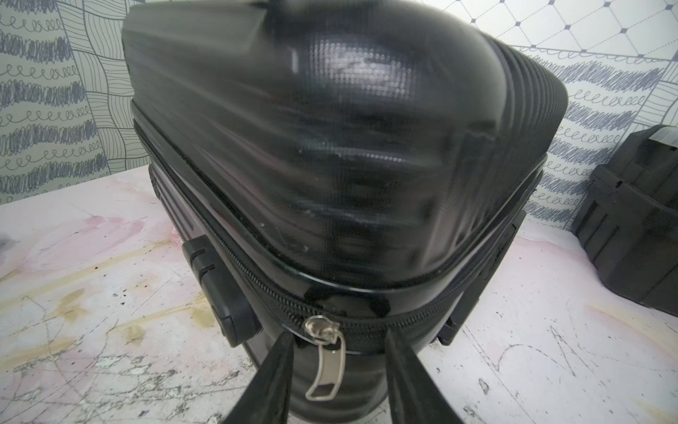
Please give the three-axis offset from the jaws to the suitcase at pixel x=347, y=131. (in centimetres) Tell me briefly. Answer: About 0.3 centimeters to the right, 7.6 centimeters up and 0.6 centimeters forward.
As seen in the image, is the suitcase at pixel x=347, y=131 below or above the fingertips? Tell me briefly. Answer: The suitcase at pixel x=347, y=131 appears above the fingertips in the image.
